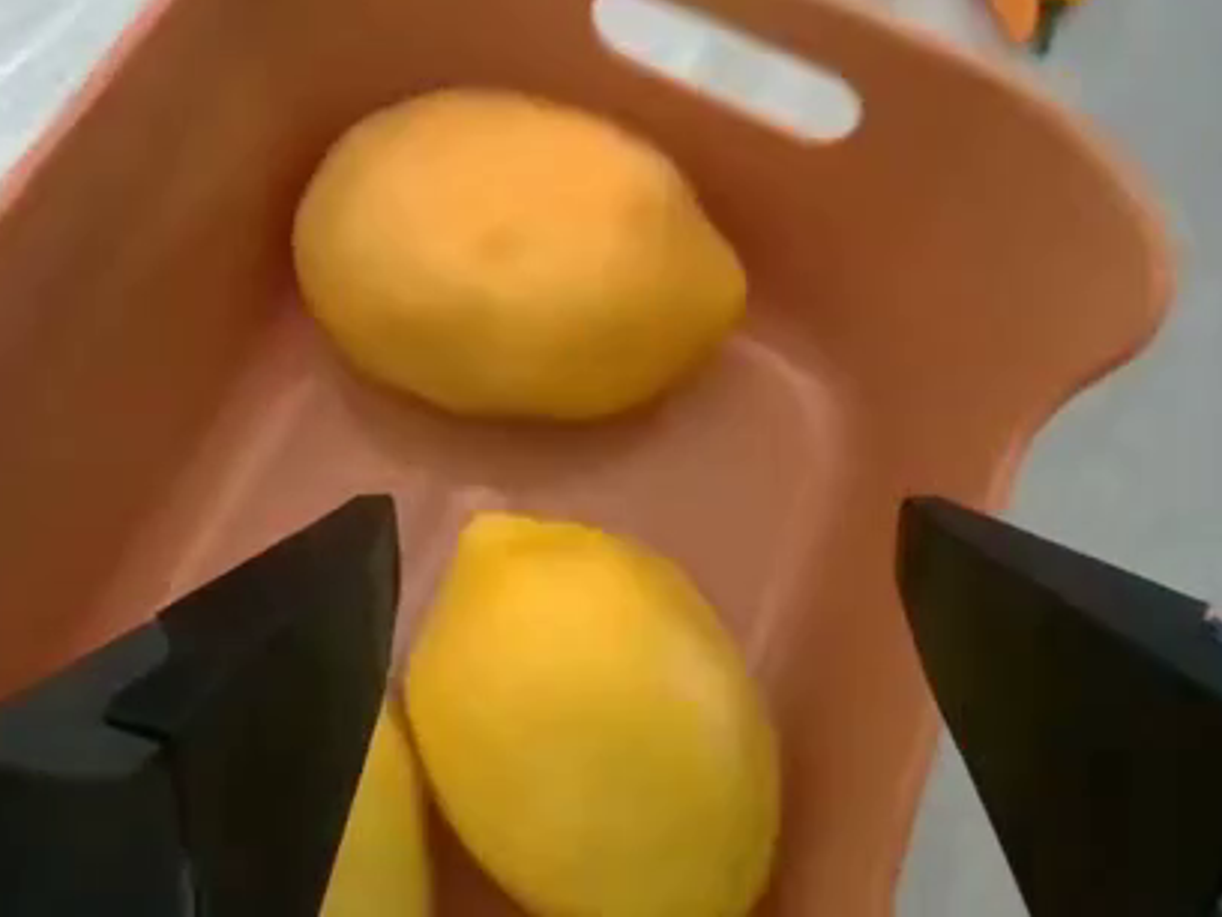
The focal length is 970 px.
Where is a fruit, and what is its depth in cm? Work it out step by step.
Pixel: (585, 696)
Opposite edges: (408, 714), (765, 714)
Size in pixels = 765 - 408 = 357 px
Real size ≈ 5.1 cm
Distance = focal length × real size / size in pixels = 970 × 5.1 / 357 = 13.9 cm
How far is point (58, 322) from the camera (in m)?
0.133
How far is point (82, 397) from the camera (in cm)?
14.4
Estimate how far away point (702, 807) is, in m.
0.131
